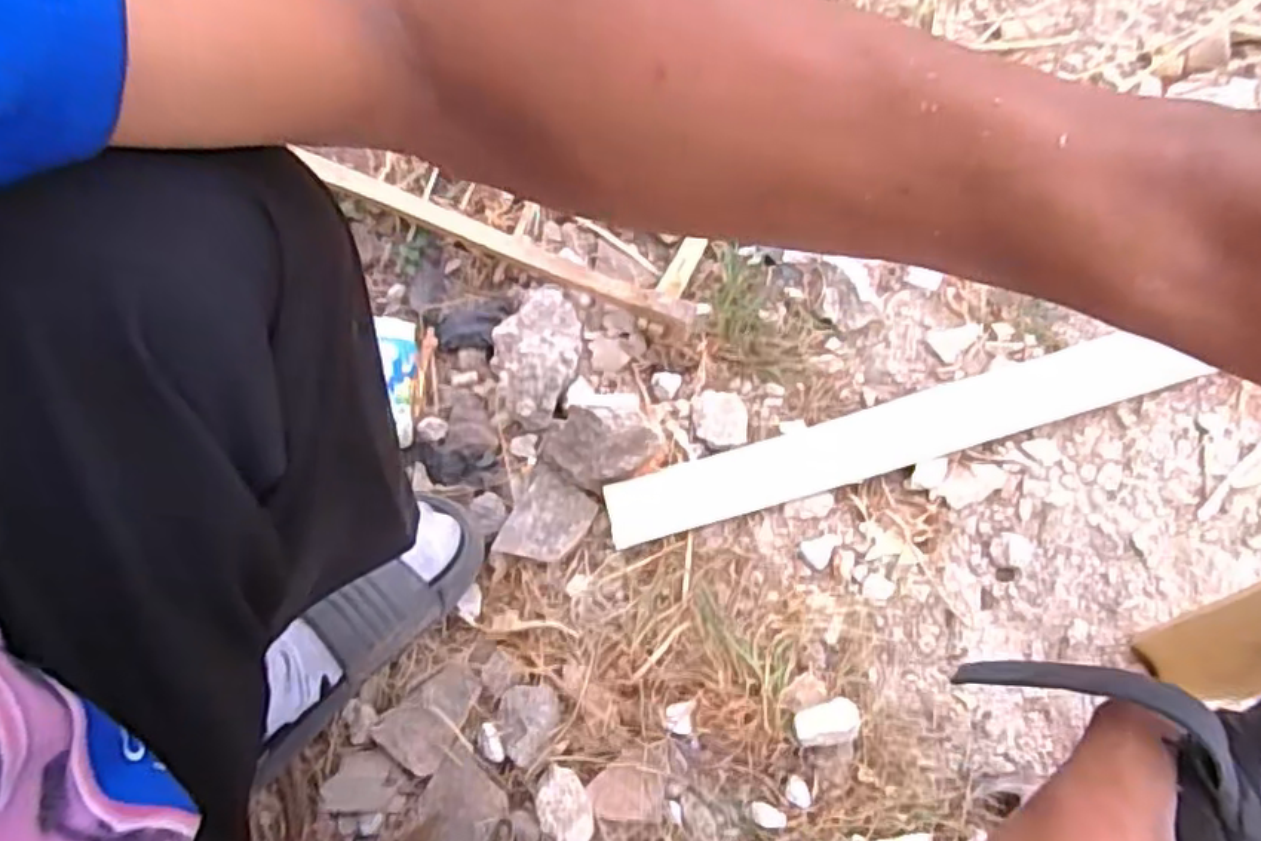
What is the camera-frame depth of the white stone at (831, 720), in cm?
55.6
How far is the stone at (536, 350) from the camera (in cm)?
64.2
